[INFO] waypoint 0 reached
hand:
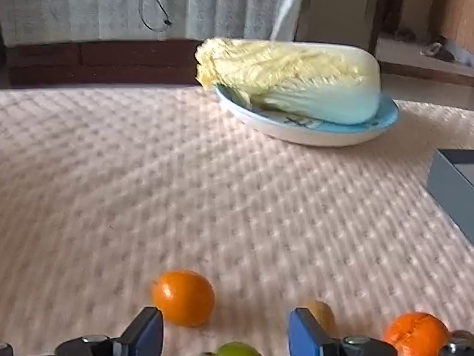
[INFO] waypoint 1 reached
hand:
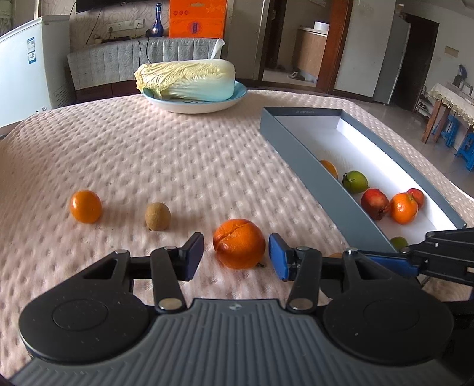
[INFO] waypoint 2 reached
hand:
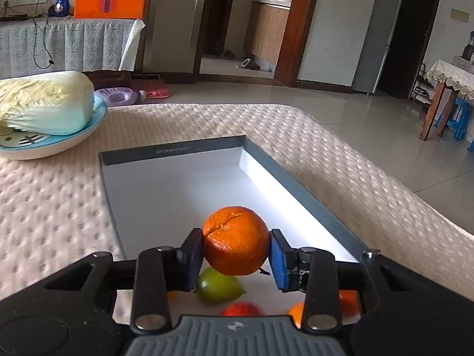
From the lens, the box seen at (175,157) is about 30.8cm away.
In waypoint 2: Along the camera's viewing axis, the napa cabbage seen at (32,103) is 28.9cm out.
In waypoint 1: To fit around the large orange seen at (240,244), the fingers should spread 3.6cm.
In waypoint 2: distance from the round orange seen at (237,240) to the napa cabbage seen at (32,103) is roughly 32.1cm
